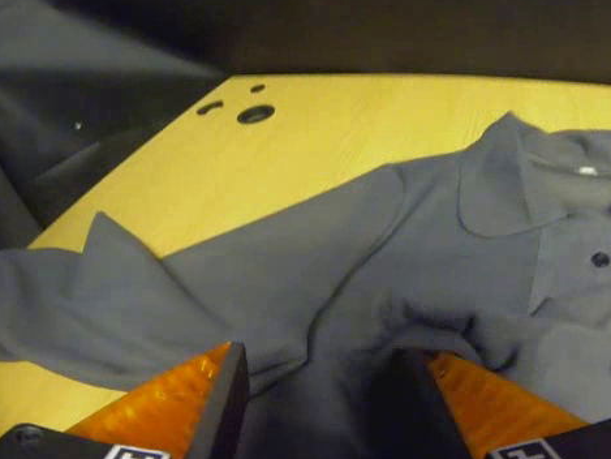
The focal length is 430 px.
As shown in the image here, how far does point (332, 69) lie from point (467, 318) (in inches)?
18.05

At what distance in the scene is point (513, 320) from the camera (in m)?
0.242

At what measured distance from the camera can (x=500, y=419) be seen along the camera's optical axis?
0.087 meters

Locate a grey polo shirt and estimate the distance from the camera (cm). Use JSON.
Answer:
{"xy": [517, 279], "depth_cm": 28.1}

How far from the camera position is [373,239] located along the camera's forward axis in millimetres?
340

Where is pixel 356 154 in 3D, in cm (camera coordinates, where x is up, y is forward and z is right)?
(9.0, 43.7, 5.5)

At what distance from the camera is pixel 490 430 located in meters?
0.082

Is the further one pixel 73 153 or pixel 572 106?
pixel 73 153

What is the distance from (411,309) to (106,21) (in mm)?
706

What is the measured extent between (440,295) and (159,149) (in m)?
0.459

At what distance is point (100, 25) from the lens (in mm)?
583

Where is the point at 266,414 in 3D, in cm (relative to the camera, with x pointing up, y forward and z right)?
(-13.8, 25.0, -2.5)

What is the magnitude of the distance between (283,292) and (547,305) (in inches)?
7.70

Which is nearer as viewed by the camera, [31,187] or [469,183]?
[469,183]

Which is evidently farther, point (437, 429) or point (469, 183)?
point (469, 183)

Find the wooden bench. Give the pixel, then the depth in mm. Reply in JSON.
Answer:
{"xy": [322, 142], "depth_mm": 468}

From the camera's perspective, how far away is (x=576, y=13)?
0.341 metres

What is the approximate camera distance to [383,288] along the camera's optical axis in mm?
309

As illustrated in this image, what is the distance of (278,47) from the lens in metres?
0.563
